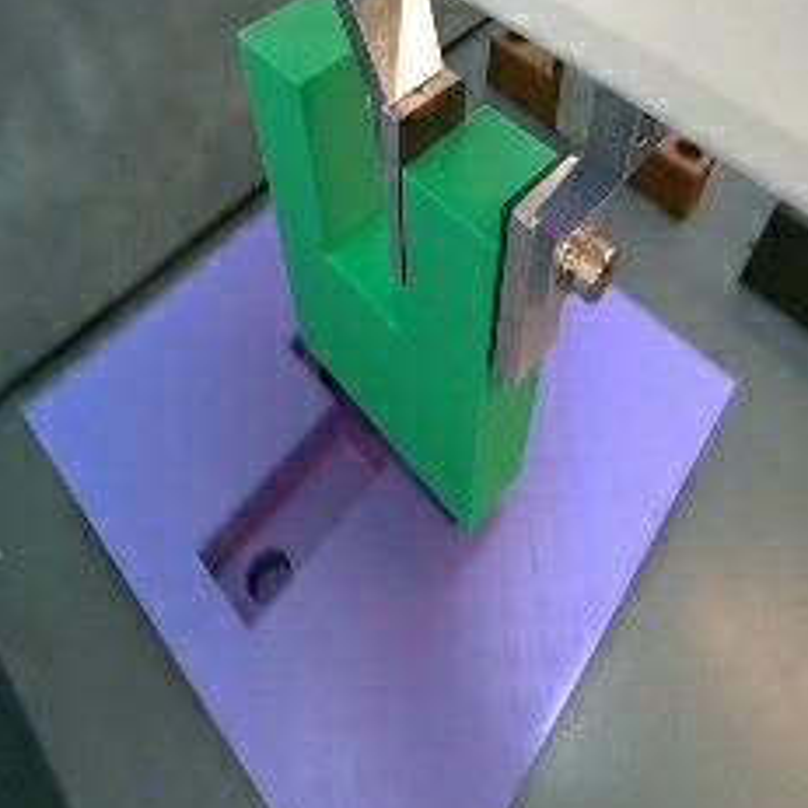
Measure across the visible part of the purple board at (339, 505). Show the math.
Actual size ≈ 24.1 cm
Opposite edges: (82, 365), (595, 645)
Size in pixels = √((595 − 82)² + (645 − 365)²) = 584 px
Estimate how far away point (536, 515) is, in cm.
22.5
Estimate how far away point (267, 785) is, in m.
0.181
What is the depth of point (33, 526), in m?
0.275
